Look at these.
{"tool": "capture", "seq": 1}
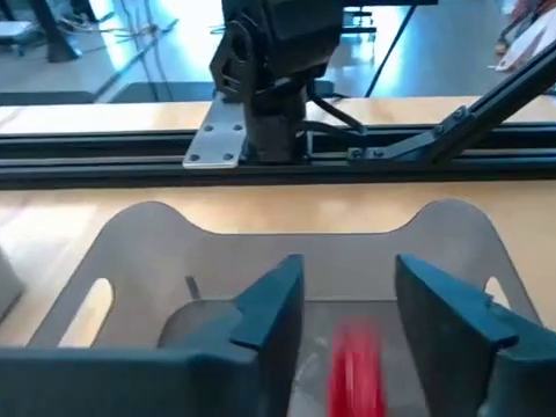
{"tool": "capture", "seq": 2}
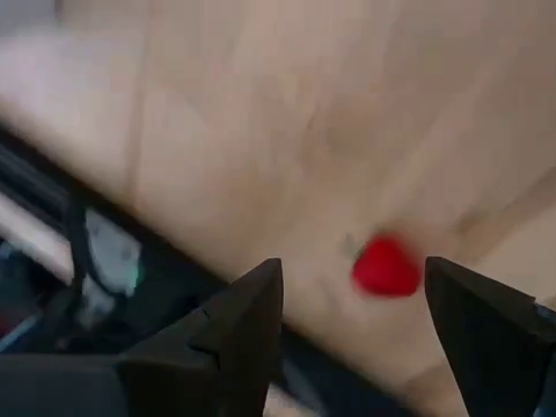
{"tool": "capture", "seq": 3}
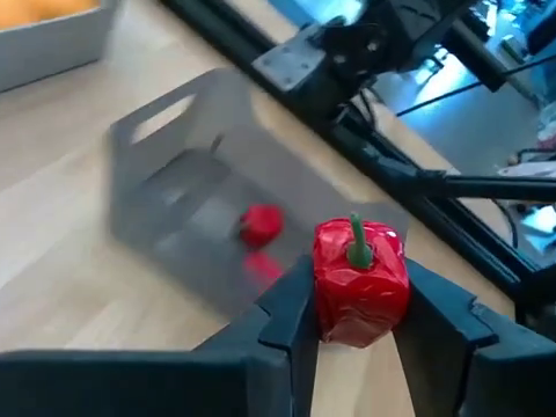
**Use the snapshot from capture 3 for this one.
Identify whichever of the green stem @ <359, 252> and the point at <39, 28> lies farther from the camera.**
the point at <39, 28>

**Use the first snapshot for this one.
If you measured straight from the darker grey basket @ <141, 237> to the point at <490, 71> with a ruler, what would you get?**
244 centimeters

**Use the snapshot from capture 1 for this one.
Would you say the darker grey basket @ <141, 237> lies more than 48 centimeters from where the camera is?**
nope

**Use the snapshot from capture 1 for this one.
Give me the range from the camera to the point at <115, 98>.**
247 centimeters

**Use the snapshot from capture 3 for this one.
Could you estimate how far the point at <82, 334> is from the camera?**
22 centimeters

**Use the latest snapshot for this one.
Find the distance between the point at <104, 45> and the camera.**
32 centimeters

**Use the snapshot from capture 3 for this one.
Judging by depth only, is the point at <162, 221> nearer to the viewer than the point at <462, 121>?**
yep

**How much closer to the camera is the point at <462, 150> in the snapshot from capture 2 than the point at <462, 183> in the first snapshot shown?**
14 centimeters

